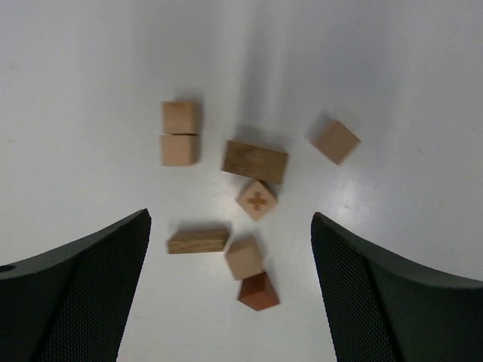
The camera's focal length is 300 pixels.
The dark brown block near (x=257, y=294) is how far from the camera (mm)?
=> About 293 mm.
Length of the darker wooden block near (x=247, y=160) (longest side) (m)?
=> About 0.057 m.
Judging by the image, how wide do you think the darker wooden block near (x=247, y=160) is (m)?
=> About 0.030 m.
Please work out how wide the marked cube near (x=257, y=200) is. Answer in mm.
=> About 31 mm.
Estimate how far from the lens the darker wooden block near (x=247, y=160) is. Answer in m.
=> About 0.278 m.
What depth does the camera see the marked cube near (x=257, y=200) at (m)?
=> About 0.283 m.
